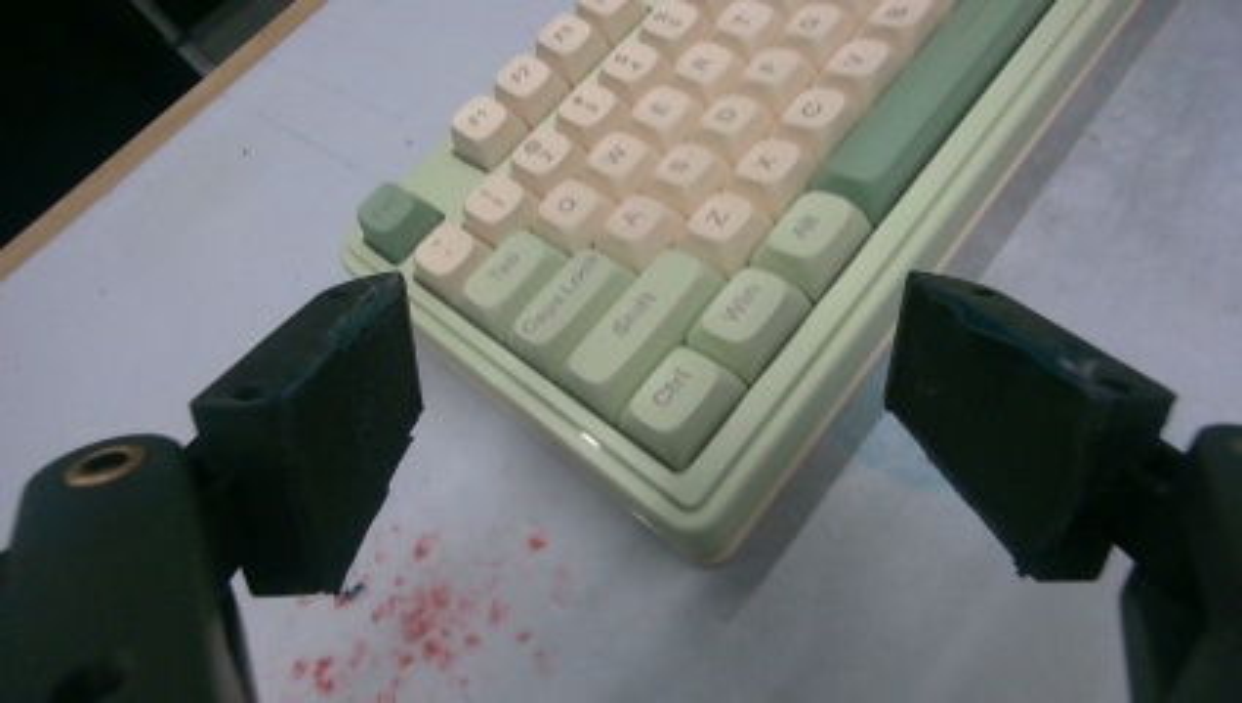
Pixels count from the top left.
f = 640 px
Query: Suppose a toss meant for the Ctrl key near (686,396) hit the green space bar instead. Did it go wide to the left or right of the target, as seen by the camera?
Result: right
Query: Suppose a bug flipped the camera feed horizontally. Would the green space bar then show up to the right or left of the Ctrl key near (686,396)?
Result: left
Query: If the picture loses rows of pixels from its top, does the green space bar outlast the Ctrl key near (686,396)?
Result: no
